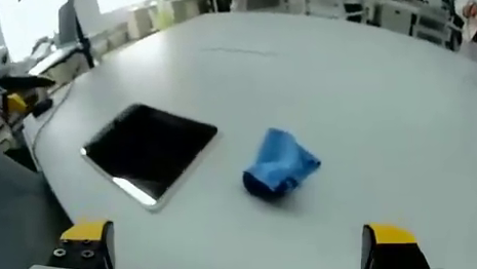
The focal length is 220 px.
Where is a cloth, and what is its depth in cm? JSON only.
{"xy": [281, 165], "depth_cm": 22.1}
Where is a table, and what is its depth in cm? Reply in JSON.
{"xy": [352, 82], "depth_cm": 40.8}
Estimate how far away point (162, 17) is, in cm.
407.9
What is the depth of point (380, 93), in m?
0.37
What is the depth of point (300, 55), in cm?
54.1
